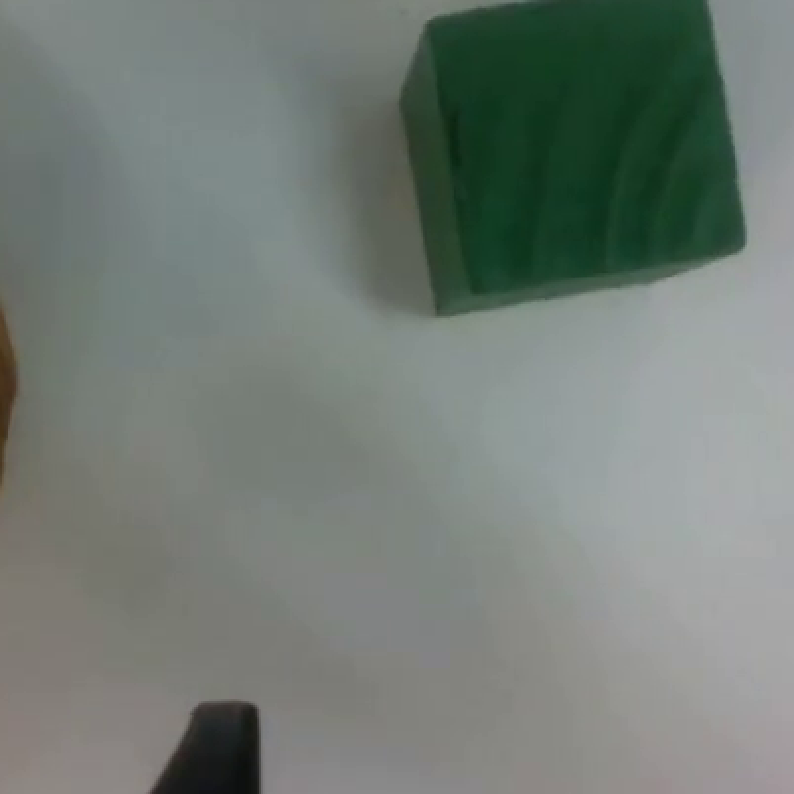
Would the green cube located at column 569, row 123 be right of centre in a horizontally flipped copy of this image? Return JSON. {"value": "no"}
If the green cube located at column 569, row 123 were shoved to the left across the picture, would it head toward the middle or the edge? Return JSON. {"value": "the middle"}
